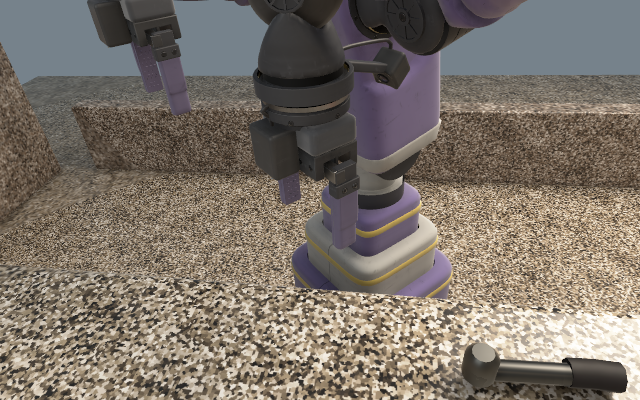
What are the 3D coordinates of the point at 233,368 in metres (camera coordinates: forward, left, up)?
(0.395, 0.079, -0.154)

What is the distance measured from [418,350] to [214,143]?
181.5 centimetres

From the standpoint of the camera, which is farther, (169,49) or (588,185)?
(588,185)

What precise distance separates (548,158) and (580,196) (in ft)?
0.69

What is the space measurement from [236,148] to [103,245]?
71.4 centimetres

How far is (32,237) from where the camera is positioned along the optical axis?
6.025 ft

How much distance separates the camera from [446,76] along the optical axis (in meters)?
3.05

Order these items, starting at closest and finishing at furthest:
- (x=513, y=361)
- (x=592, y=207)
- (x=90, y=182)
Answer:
(x=513, y=361) → (x=592, y=207) → (x=90, y=182)

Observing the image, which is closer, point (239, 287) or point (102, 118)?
point (239, 287)

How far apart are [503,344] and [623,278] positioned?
1.37 metres

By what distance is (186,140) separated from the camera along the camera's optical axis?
6.820 ft

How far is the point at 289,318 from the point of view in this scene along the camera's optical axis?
437 millimetres

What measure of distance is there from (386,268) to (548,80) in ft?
8.93

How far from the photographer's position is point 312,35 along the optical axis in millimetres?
255

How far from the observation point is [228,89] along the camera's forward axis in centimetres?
309.5

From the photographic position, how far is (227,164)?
2.12 meters

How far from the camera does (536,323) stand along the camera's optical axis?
41.5 cm

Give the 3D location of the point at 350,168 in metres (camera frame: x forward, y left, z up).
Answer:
(0.302, -0.021, 0.022)

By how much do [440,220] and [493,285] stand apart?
375mm

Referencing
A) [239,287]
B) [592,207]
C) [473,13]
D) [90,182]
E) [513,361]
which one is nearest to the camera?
[513,361]

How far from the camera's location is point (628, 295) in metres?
1.40

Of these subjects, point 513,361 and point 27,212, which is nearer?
point 513,361

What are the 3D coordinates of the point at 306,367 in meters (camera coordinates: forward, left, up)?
(0.391, 0.012, -0.152)
